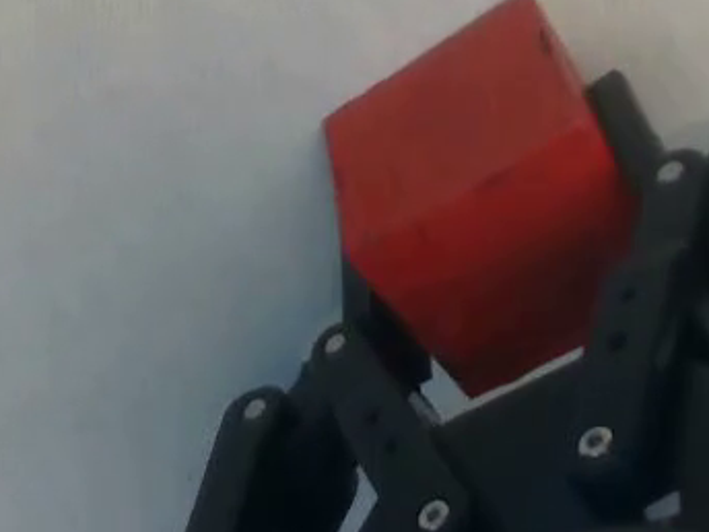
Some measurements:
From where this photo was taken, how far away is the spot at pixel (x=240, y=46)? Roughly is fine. I'd say 0.25 m.
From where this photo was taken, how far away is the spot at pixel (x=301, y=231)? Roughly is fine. I'd say 0.28 m.
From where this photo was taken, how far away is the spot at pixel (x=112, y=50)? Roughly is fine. I'd say 0.25 m.
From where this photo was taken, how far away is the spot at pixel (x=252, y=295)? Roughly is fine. I'd say 0.28 m.
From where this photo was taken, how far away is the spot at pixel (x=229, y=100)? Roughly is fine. I'd say 0.25 m.
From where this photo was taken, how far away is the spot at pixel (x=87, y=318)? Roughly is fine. I'd say 0.28 m.
